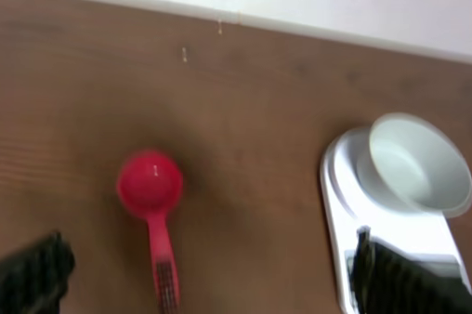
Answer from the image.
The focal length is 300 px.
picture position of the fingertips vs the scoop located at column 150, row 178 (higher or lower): lower
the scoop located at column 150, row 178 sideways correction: left by 0.07 metres
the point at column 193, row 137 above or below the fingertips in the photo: above
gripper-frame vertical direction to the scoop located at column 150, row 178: down
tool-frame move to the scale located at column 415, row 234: right by 0.23 metres, then down by 0.17 metres, then forward by 0.20 metres
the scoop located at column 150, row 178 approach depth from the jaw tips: 0.20 metres
